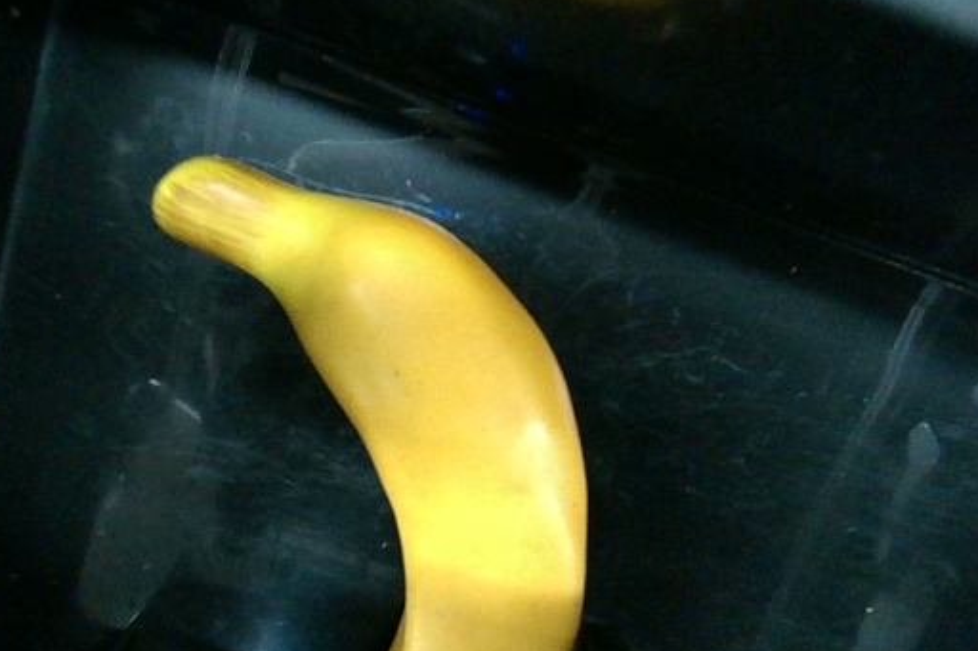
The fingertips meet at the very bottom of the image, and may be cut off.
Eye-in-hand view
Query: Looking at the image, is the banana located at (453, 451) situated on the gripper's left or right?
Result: right
